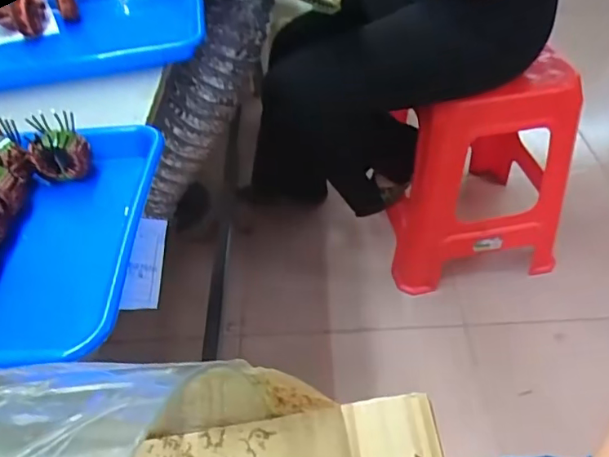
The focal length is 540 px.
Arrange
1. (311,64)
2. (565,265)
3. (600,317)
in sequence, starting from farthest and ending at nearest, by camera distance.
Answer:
(565,265), (600,317), (311,64)

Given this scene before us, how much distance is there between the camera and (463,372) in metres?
1.109

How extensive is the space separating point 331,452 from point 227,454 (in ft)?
0.184

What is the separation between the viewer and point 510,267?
122.1 cm

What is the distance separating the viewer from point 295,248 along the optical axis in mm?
1391

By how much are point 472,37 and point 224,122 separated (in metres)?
0.532

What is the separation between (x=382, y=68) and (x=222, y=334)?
0.673 m

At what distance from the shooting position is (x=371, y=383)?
1.116 m

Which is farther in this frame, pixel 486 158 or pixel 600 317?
pixel 486 158

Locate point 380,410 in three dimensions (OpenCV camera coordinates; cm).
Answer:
(3.9, 9.4, 27.8)

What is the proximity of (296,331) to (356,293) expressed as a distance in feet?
0.580

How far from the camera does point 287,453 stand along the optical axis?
276mm

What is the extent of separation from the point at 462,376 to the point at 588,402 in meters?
0.238

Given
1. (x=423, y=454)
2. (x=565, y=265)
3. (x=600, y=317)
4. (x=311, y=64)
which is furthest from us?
(x=565, y=265)

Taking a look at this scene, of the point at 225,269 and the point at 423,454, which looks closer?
the point at 423,454

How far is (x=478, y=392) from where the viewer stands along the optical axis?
1087mm

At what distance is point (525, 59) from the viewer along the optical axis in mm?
930

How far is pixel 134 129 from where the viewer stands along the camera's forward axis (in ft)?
1.637

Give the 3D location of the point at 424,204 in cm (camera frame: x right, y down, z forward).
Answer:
(25.4, -5.1, 113.2)

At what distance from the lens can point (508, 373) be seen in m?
1.097

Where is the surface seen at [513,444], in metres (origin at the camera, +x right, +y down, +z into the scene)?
(0.406, 0.420, 1.043)

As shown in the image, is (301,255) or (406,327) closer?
(406,327)

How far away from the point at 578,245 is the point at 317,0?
921mm
